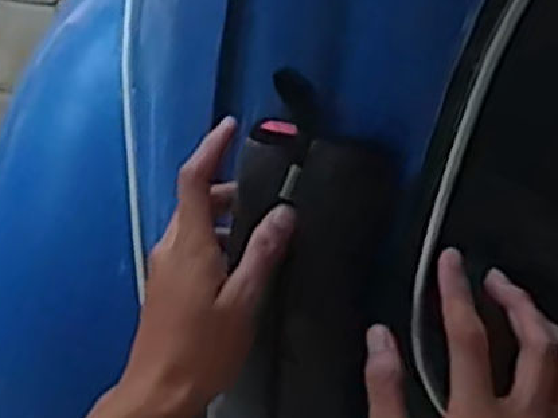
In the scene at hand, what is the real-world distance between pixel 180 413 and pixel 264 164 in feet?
0.473

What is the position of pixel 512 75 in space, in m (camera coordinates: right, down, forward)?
(0.218, -0.128, 0.931)

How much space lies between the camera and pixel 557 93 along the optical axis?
92.6cm

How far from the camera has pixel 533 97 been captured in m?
0.933

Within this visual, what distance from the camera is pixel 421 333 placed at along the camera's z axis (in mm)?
554

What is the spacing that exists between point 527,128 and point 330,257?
44.8 centimetres

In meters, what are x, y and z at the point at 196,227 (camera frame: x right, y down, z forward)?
(-0.045, 0.010, 0.512)

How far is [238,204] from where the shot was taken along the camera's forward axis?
0.549 m

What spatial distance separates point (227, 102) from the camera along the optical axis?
1.945 ft

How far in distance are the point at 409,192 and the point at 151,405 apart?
18.3cm

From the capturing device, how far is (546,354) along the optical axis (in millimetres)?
492

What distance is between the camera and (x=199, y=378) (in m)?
0.490

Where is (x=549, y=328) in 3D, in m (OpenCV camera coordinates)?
(0.131, 0.058, 0.500)

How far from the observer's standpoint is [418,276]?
55.0 centimetres

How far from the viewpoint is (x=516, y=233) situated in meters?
0.746
